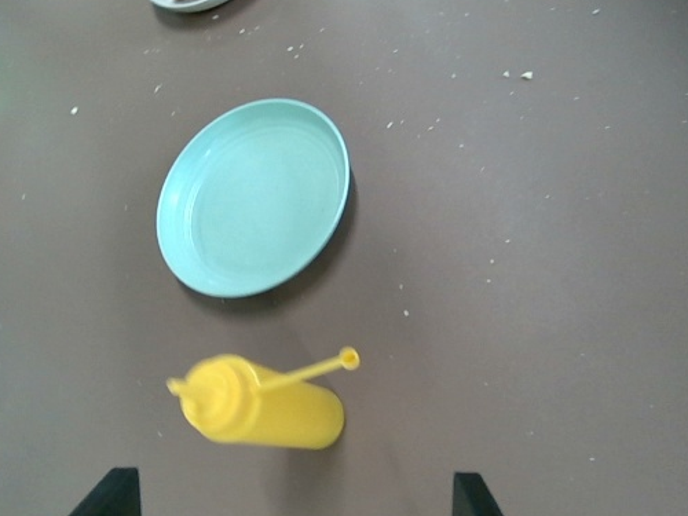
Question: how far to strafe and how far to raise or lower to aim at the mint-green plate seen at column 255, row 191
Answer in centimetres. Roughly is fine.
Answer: left by 6, up by 11

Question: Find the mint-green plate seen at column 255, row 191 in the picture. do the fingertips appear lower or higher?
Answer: lower

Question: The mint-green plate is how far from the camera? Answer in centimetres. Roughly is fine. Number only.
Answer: 51

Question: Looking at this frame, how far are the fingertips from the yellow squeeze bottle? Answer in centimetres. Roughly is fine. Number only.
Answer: 13

